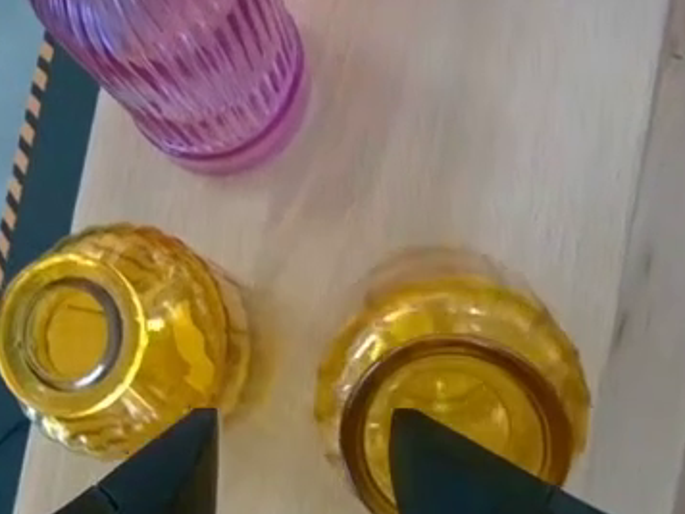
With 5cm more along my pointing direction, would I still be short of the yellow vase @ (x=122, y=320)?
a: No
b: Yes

a

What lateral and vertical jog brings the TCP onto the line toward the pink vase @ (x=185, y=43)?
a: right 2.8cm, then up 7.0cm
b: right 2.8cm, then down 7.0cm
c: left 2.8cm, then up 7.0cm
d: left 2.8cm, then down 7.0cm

c

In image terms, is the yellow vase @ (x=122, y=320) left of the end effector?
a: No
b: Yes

b

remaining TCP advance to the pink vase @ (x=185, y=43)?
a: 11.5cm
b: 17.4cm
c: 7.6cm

c

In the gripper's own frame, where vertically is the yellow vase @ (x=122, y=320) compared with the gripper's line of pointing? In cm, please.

Up 1.1cm.

